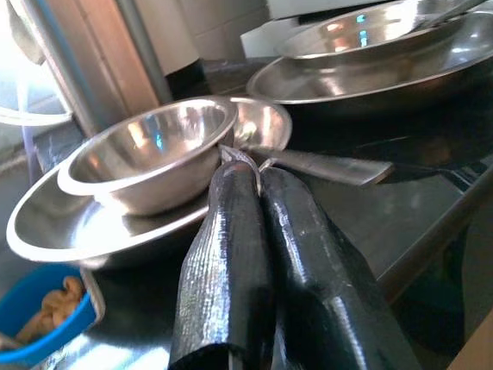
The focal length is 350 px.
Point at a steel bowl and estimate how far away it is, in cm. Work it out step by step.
Location: (146, 182)
Edge pixels: (69, 193), (232, 134)
Size in pixels = √((232 - 69)² + (193 - 134)²) = 173 px
Actual size ≈ 9.3 cm
Distance = focal length × actual size / size in pixels = 350 × 9.3 / 173 = 18.8 cm
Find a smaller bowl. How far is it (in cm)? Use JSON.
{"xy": [21, 303], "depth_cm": 52.1}
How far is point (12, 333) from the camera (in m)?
0.50
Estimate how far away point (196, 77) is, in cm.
54.5
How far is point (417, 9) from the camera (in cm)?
26.5
